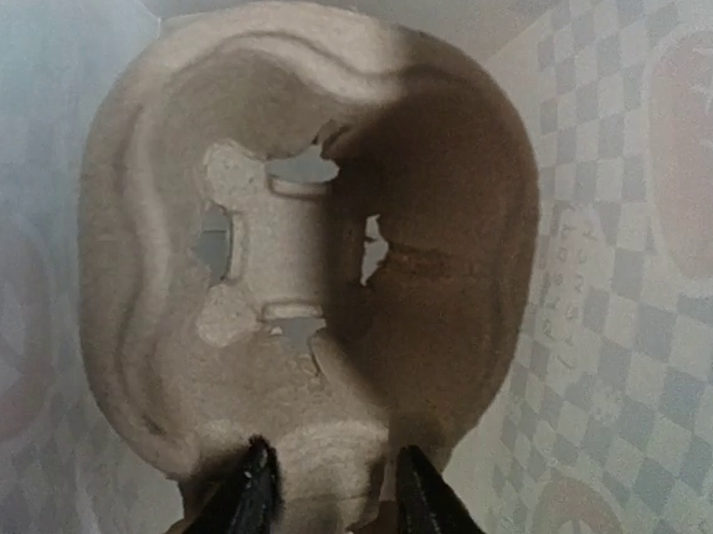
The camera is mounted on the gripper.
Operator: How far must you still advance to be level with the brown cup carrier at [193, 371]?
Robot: 1.0 centimeters from the fingertips.
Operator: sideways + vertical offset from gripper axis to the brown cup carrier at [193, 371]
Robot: It's 3.4 centimeters left and 2.1 centimeters up in the gripper's frame.
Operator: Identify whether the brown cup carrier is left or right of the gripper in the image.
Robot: My answer: left.
